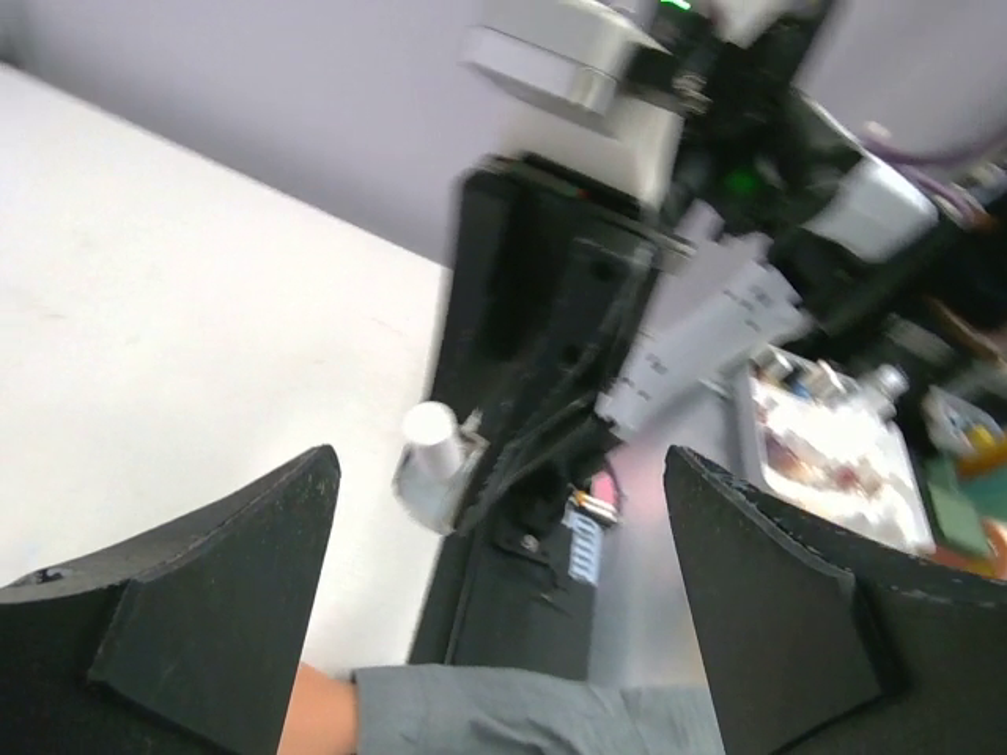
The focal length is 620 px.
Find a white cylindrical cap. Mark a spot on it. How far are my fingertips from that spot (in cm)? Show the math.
Where the fingertips would meet: pixel (500, 458), depth ≈ 14.9 cm
White cylindrical cap: pixel (431, 423), depth ≈ 19.6 cm
Ahead = object depth - fingertip depth = 19.6 - 14.9 = 4.7 cm
Right of the fingertips ≈ -2.2 cm
Down from the fingertips ≈ -0.5 cm
Straight-line distance = √(ahead² + right² + down²) = √(4.7² + (-2.2)² + (-0.5)²) = 5.2 cm
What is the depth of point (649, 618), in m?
0.63
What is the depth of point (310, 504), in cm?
12.9
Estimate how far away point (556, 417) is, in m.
0.24
